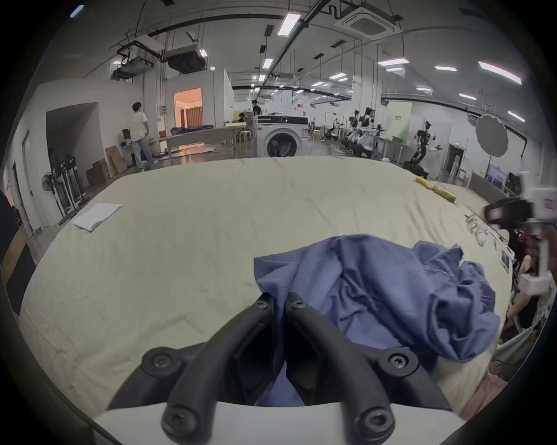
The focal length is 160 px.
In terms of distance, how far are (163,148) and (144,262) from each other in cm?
661.6

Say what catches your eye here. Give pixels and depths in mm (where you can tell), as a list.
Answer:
- blue shirt (376, 289): 145 mm
- doorway (188, 107)

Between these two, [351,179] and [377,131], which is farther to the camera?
[377,131]

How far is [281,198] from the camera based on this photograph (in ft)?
1.429

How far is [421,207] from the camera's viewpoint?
17.80 inches

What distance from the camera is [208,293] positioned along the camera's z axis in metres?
0.200

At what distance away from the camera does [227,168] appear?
0.674 metres

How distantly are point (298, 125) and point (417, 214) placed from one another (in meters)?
1.648

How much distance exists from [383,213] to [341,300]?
347mm

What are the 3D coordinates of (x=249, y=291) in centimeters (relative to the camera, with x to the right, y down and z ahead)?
(-4.0, 9.4, 20.9)

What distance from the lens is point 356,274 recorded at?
16.4 centimetres

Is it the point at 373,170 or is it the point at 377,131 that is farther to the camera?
the point at 377,131

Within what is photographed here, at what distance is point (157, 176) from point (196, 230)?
581mm

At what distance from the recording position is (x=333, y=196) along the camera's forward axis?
18.08 inches

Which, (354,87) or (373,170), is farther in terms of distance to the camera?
(354,87)

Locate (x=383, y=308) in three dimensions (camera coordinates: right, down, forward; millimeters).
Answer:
(107, 88, 132)

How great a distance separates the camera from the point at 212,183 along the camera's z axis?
524 millimetres
